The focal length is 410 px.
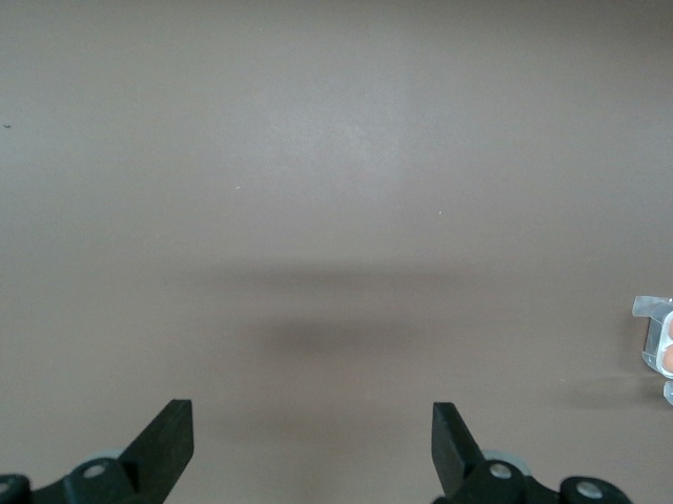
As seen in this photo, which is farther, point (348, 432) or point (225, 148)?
point (348, 432)

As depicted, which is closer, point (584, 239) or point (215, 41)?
point (215, 41)

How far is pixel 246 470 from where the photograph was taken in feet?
2.029

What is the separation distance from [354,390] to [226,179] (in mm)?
350

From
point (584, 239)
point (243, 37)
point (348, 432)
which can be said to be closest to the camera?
point (243, 37)

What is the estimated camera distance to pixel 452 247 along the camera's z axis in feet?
1.839

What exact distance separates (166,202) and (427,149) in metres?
0.357

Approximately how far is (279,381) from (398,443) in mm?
203

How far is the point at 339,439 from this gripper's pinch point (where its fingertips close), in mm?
493

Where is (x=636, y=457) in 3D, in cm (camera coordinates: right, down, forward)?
(45.0, 30.5, 61.4)

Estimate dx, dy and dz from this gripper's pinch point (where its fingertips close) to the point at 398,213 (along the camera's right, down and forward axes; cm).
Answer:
(8.9, -12.0, 38.8)

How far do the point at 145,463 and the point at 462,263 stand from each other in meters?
0.504

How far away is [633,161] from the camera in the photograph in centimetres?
54.0

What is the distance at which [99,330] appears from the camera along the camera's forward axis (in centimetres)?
58.1

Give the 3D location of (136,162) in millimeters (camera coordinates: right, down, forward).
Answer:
(-272, -126, 542)

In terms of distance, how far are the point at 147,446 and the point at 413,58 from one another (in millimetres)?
529

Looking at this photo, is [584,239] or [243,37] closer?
[243,37]

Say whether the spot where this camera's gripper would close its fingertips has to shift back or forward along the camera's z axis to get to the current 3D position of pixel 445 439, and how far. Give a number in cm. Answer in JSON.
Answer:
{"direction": "back", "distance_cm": 3.3}

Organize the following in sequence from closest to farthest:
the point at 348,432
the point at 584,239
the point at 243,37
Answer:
the point at 243,37 < the point at 584,239 < the point at 348,432

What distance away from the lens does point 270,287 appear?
57.0 cm

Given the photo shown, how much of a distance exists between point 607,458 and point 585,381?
133 millimetres

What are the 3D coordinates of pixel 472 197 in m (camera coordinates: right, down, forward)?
(0.179, -0.079, 0.549)

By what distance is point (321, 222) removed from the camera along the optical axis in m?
0.555

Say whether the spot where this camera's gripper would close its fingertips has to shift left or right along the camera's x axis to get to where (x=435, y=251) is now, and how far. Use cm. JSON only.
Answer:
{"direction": "right", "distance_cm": 14.2}

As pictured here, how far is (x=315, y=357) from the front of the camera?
587 mm

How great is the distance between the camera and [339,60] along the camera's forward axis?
1.705 feet

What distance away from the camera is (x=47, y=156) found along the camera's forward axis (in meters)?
0.540
